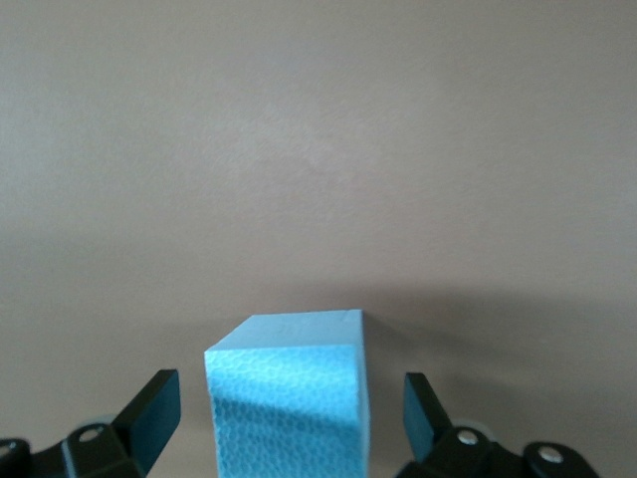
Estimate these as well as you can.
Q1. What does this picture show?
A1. A blue block between the open black fingers of a gripper, against a plain greyish-beige surface.

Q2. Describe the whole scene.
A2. A light blue block with a textured front sits between the two black fingers of a gripper. Behind it is a plain greyish-beige surface, with soft shadows falling toward the right.

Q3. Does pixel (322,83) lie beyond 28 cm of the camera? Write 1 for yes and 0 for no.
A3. 0

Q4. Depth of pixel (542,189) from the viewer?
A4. About 18.9 cm

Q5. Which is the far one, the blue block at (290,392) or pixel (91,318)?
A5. Pixel (91,318)

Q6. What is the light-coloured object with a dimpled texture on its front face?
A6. A blue block

